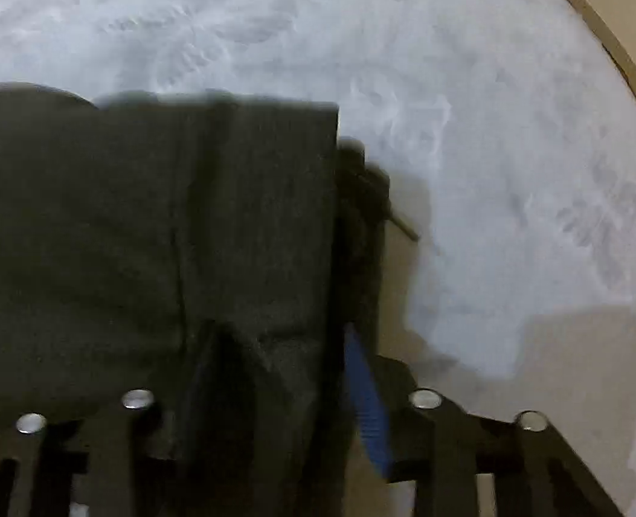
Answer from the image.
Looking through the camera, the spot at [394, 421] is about 3.0 in away.
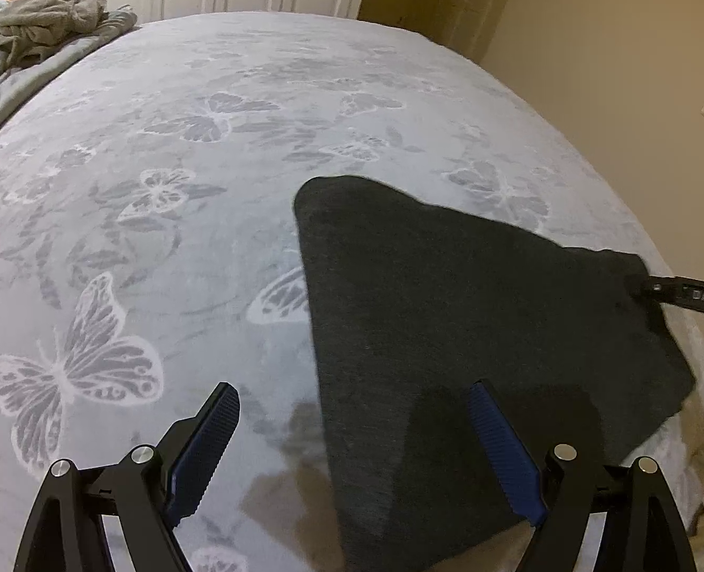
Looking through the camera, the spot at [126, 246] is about 7.3 in away.
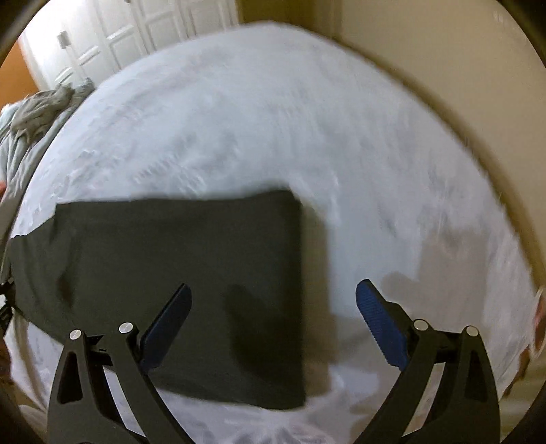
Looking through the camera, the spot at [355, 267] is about 6.3 in away.
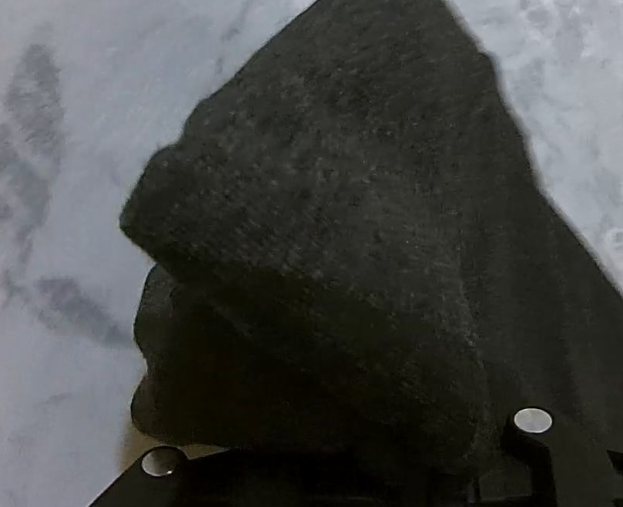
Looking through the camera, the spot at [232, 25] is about 5.7 in away.
